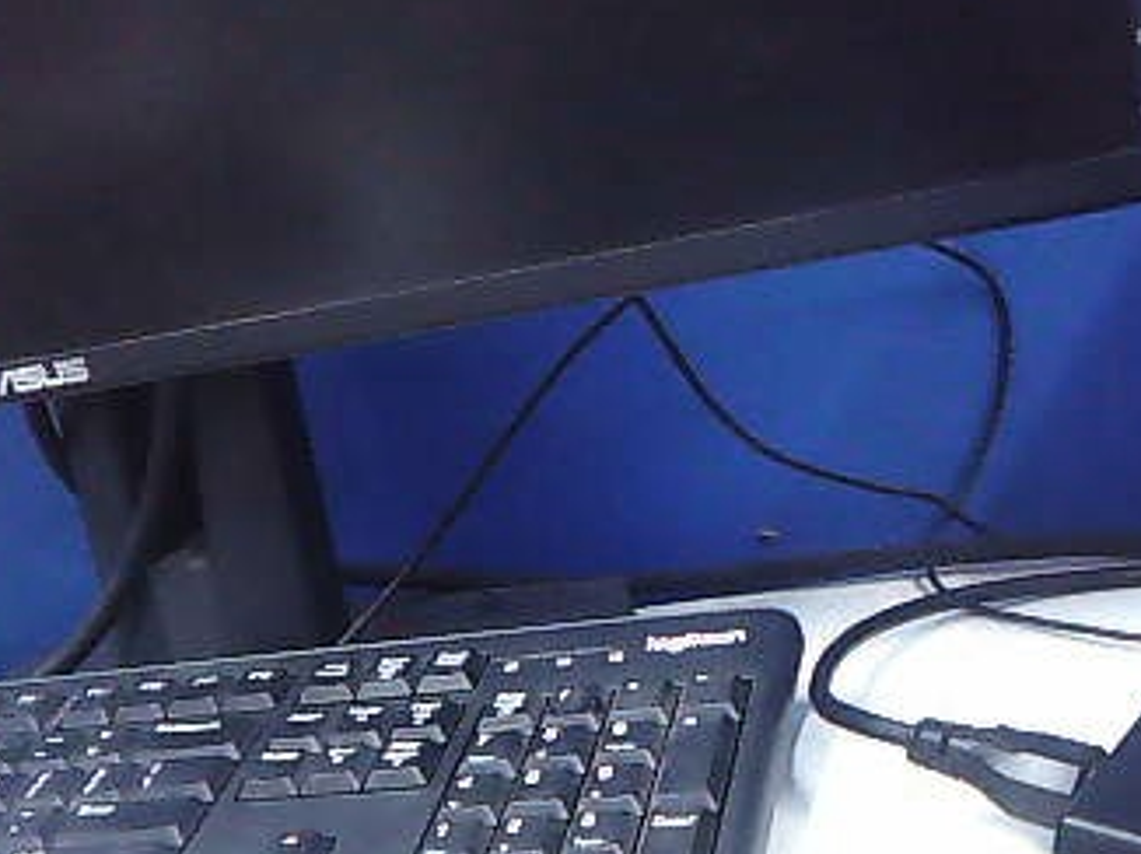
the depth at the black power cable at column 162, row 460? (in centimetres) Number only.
50.6
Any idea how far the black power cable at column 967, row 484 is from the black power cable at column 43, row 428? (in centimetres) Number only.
32.2
